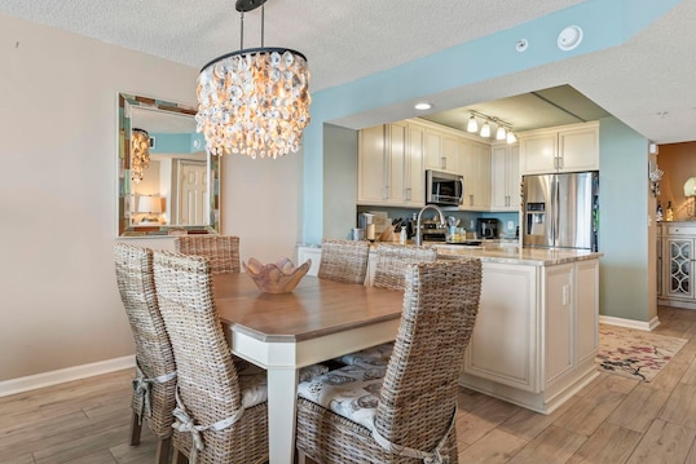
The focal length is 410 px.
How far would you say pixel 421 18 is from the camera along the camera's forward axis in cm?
251

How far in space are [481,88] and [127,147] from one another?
8.66ft

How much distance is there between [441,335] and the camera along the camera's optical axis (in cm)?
124

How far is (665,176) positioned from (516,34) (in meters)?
4.71

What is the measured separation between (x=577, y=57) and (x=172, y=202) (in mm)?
3030

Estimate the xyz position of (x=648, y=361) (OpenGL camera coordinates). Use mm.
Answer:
(2452, -1053, -3159)

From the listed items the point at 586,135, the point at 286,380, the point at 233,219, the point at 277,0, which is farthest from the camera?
the point at 586,135

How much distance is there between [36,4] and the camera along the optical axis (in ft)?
8.39

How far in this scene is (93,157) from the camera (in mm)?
3014

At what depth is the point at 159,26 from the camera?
279cm

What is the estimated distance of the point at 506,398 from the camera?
8.26 feet

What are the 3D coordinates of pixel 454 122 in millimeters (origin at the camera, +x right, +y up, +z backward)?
(1363, 1393, -5107)

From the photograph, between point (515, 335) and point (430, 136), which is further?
point (430, 136)

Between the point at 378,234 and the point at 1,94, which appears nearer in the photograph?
the point at 1,94

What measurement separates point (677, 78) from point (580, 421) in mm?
2218

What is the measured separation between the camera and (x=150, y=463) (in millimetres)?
1914

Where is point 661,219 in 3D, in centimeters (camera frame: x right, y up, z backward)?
(427, 18, -530)

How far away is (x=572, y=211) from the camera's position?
4.72 metres

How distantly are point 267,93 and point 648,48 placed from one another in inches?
80.5

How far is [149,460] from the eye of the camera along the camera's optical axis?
1.93 meters

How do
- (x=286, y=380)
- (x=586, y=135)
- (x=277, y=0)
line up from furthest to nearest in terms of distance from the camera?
1. (x=586, y=135)
2. (x=277, y=0)
3. (x=286, y=380)

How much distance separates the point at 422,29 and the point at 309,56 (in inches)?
36.9

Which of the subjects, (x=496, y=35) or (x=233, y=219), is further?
(x=233, y=219)
